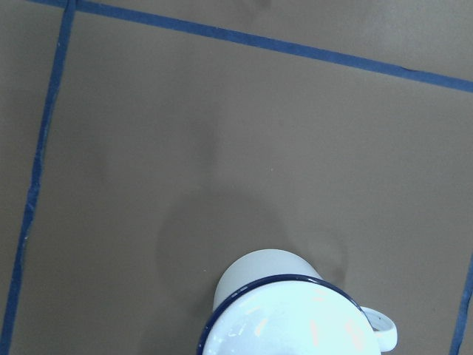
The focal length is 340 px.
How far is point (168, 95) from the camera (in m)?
0.297
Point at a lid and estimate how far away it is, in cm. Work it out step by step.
Position in the image: (286, 317)
Endpoints: (213, 315), (363, 315)
Size in pixels = 363 − 213 = 150 px
Real size ≈ 8.9 cm
Depth = focal length × real size / size in pixels = 340 × 8.9 / 150 = 20.2 cm
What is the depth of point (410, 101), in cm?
30.1
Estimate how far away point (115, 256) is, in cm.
29.9
